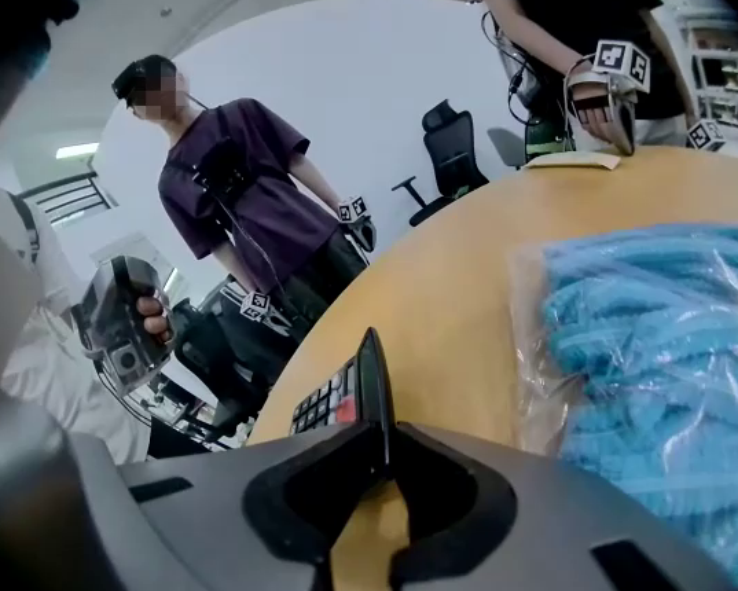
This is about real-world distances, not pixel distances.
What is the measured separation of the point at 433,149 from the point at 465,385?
1863 mm

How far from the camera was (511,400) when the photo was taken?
9.2 centimetres

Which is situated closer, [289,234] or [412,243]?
[412,243]

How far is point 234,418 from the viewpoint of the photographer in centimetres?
100.2

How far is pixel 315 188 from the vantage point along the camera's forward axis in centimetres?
64.1

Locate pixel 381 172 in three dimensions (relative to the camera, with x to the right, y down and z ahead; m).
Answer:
(0.082, -0.958, 1.517)

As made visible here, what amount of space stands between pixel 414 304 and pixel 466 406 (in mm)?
134

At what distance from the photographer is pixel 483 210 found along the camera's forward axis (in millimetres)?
311

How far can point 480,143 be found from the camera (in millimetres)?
1170

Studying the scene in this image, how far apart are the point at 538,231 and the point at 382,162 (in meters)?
1.626

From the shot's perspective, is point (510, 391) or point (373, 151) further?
point (373, 151)

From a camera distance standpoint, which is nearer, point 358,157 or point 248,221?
point 248,221

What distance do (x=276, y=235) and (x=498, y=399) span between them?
62.4 cm

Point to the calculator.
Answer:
(342, 386)

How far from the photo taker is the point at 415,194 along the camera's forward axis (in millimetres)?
1559

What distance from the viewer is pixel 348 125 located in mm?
1374

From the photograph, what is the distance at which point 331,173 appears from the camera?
1469mm

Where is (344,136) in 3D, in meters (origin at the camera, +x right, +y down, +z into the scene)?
(-0.204, -1.202, 1.402)
